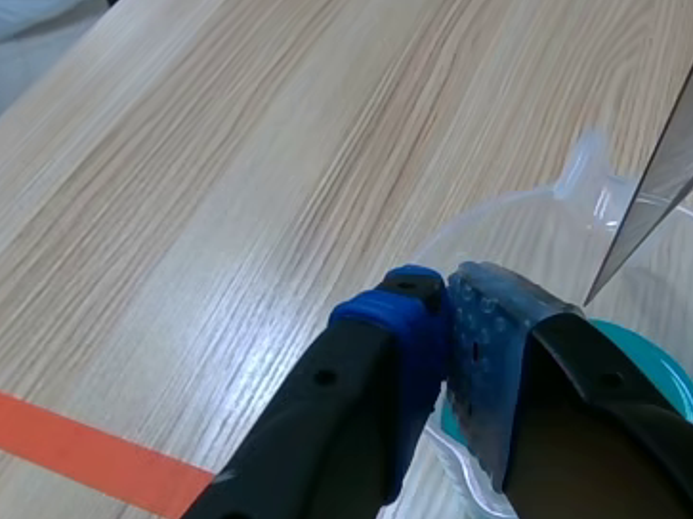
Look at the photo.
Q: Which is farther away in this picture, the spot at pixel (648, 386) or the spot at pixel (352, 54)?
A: the spot at pixel (352, 54)
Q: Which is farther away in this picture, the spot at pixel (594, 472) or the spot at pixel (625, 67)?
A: the spot at pixel (625, 67)
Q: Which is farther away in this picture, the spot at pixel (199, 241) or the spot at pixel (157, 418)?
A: the spot at pixel (199, 241)
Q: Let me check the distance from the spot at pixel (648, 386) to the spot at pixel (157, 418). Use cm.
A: 23.7 centimeters
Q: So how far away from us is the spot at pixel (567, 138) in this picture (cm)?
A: 34.7 centimeters
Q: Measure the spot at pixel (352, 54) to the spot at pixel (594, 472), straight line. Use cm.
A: 36.0 centimeters
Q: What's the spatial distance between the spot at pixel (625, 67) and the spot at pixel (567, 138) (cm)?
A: 5.9 centimeters
